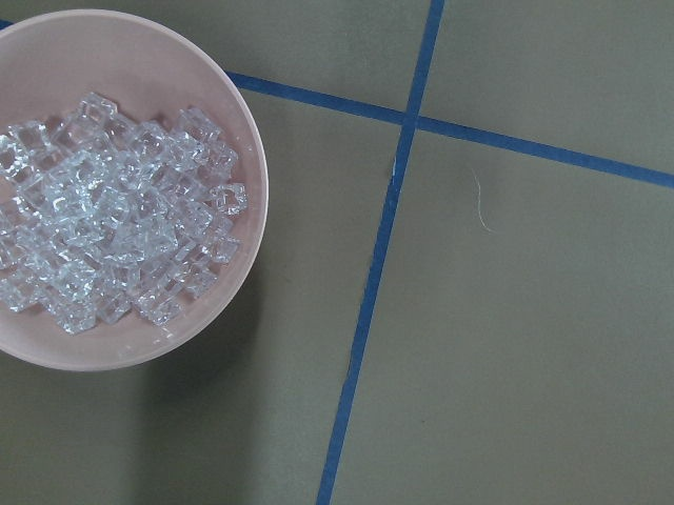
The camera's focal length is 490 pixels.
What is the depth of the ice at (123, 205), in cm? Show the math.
Real size ≈ 13.8 cm
Endpoints: (123, 116), (123, 316)
Size in the image = 316 - 116 = 200 px
Depth = focal length · real size / size in the image = 490 · 13.8 / 200 = 33.8 cm
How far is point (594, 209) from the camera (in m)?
0.372
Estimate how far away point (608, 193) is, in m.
0.372
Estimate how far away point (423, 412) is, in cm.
37.0
